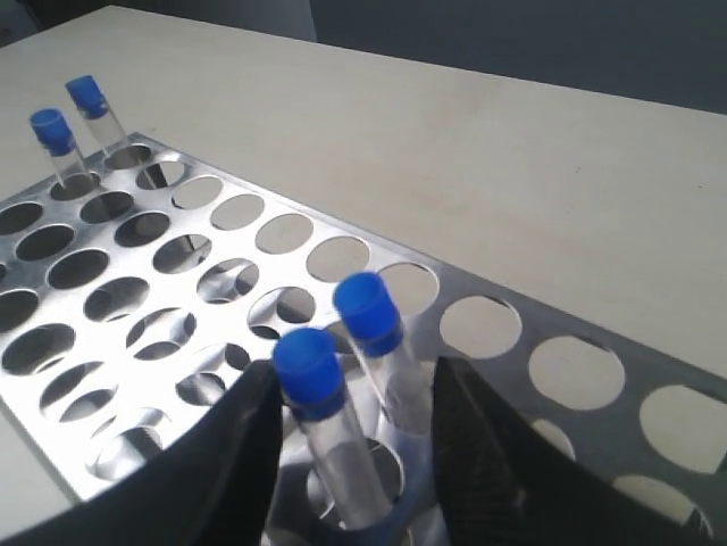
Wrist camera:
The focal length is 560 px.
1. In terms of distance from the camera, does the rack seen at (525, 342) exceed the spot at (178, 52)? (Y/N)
N.
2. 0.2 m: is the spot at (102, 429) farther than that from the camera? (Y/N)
N.
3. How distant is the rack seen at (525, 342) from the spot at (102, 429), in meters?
Roughly 0.110 m.
